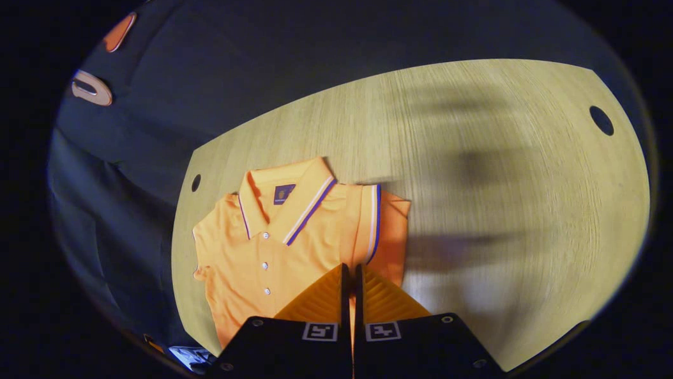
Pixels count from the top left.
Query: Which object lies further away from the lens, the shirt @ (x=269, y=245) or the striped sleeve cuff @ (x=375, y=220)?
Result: the shirt
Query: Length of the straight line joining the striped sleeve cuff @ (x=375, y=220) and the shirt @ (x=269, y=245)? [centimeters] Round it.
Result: roughly 16 cm
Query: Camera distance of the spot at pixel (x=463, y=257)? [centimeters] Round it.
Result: roughly 15 cm
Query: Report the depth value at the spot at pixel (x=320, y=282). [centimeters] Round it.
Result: roughly 12 cm
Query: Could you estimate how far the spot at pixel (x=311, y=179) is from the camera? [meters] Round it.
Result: roughly 0.25 m
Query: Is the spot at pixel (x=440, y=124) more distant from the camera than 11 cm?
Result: yes
